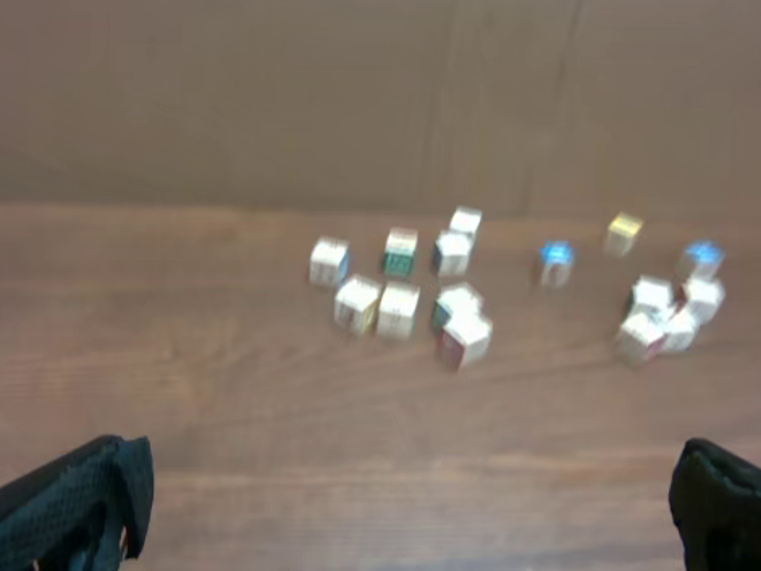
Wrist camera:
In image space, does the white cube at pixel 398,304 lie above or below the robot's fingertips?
above
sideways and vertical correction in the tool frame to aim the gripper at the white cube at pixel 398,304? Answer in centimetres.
right: 0.7 cm / down: 15.0 cm
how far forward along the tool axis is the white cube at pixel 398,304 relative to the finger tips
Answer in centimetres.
33.5 cm
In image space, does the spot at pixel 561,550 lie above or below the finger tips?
below
